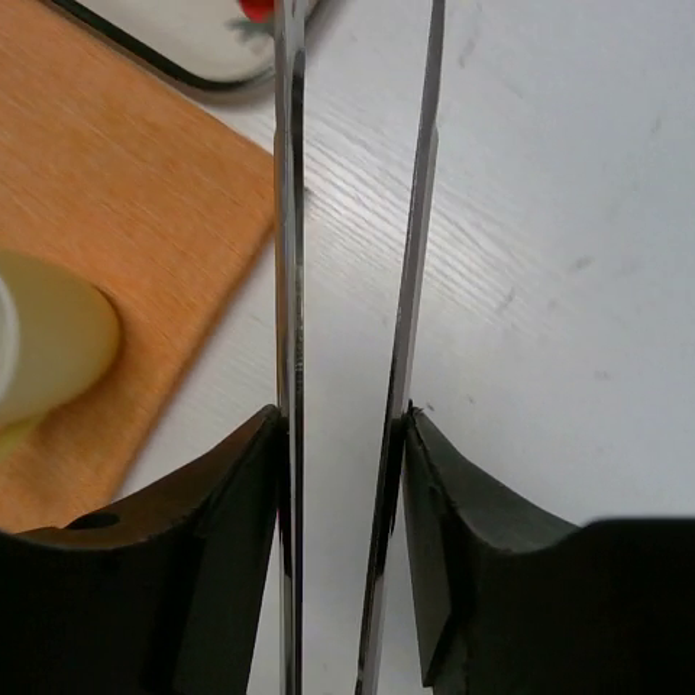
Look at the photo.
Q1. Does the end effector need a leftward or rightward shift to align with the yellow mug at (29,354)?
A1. Left, I think.

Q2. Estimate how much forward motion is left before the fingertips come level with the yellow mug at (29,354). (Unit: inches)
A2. Roughly 2.1 in ahead of the tips.

